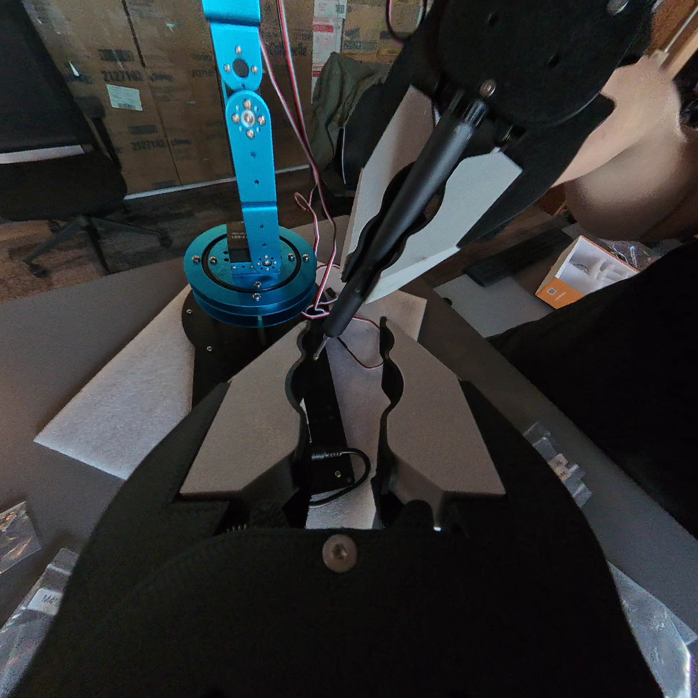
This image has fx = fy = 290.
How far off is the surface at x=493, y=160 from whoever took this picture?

~5.2 inches

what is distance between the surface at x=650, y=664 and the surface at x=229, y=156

~113.8 inches

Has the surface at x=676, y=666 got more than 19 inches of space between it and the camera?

No

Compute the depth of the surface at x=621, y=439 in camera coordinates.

~11.8 inches

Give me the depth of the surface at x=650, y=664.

~8.3 inches

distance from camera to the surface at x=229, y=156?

~88.6 inches

